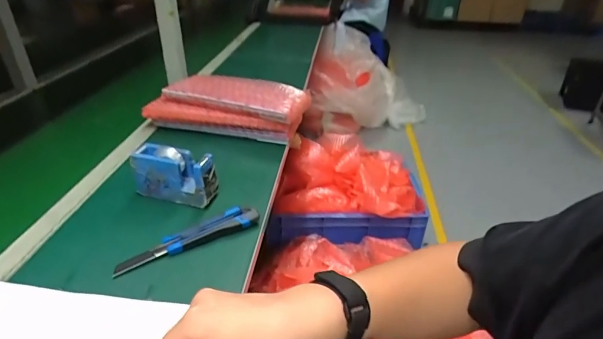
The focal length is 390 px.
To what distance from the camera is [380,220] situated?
1.25 metres

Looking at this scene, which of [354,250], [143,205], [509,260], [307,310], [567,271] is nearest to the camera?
[567,271]

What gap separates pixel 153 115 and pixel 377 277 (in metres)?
0.67

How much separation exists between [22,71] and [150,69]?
36.3cm

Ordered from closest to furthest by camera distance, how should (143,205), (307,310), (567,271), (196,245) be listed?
(567,271)
(307,310)
(196,245)
(143,205)

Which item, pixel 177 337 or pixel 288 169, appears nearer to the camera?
pixel 177 337

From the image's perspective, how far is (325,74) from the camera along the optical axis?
2311 mm

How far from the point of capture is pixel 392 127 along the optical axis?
2737 mm

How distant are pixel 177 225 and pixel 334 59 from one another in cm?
184.7

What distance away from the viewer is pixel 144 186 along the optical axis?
64.7 centimetres

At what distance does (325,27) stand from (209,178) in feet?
5.35

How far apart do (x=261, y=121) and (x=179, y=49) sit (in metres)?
0.34

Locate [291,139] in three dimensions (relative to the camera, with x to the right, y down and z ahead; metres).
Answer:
(-0.021, -0.066, 0.852)

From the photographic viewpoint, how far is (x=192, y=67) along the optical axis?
241.6 cm

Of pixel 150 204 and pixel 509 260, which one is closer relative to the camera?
pixel 509 260

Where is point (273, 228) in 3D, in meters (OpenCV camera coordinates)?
(-0.086, 0.182, 1.203)

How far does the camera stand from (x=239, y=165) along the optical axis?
2.633ft

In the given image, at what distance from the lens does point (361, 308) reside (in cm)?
32.0

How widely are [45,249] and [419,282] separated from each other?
1.618ft

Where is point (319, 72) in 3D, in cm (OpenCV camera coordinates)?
(10.4, -56.1, 227.3)

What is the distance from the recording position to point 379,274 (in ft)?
1.22

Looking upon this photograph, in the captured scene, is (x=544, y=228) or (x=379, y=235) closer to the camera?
(x=544, y=228)

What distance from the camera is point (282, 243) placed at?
3.991ft
